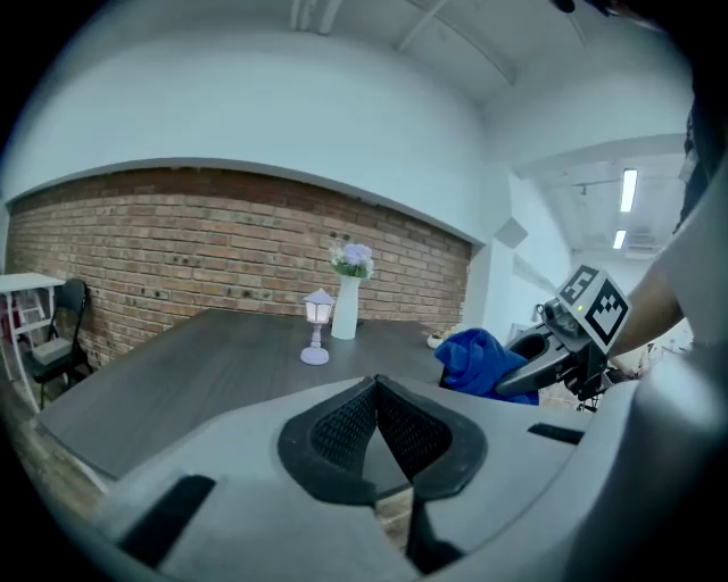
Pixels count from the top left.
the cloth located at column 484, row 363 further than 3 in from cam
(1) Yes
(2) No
1
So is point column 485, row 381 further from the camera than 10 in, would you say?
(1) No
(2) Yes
1
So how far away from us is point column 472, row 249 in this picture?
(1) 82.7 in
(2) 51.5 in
2
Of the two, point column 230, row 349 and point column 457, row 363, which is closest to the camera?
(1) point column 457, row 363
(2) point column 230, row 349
1
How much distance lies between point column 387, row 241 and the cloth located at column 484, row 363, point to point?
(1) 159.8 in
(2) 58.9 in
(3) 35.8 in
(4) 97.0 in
3
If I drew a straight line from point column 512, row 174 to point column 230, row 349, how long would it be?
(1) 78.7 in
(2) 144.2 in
1
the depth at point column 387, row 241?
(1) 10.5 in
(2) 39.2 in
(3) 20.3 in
2
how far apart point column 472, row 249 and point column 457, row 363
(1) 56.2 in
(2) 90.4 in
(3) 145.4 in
1
